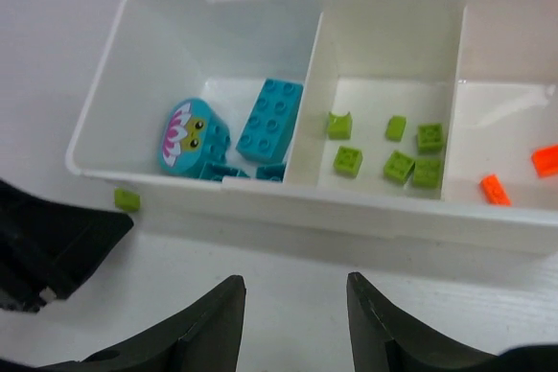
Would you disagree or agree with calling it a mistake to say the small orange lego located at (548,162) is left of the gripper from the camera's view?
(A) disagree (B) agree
(B)

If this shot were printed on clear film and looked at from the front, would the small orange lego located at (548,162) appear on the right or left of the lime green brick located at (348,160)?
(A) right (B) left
(A)

